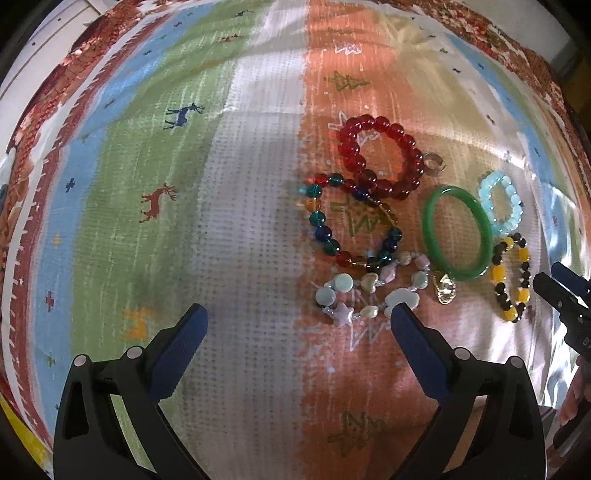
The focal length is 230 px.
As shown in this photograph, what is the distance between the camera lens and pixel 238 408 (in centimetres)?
10.2

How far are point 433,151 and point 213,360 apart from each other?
8.69 inches

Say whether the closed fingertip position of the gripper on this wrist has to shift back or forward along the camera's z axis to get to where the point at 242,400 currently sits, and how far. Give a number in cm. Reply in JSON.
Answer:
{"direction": "back", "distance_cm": 2.7}

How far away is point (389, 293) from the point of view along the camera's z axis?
12.7 centimetres

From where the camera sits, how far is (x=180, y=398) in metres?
0.099

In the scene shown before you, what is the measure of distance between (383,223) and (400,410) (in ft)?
0.420

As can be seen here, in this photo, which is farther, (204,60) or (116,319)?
(204,60)

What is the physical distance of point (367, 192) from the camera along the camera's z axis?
5.57 inches

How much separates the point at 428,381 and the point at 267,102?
204 mm

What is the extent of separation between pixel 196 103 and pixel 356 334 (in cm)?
21.4

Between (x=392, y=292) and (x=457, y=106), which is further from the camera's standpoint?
(x=457, y=106)

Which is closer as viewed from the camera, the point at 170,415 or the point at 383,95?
the point at 170,415

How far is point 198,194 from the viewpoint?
0.133 m

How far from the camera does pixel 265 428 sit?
0.326 ft

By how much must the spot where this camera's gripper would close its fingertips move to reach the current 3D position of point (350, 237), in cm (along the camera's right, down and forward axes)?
(3.1, -3.8, 0.4)

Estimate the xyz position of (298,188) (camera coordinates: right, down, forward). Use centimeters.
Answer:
(-0.1, -3.5, 13.9)

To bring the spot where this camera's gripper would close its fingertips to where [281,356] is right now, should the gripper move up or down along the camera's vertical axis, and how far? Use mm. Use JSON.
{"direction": "down", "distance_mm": 27}

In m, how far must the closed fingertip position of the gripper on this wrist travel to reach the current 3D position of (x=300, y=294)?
0.010

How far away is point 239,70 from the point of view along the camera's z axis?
16.3 cm

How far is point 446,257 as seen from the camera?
0.135m

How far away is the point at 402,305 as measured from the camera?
0.101m

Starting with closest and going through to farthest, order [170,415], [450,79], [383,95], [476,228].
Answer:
[170,415] → [476,228] → [383,95] → [450,79]

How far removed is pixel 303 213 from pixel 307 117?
0.082 m

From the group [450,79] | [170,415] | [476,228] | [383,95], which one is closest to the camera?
[170,415]

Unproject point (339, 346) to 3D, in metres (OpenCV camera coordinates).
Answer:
(0.023, 0.058, 0.118)

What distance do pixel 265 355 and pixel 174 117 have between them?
193 mm

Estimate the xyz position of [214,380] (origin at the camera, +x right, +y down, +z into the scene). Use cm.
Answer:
(-4.8, 7.7, 10.6)
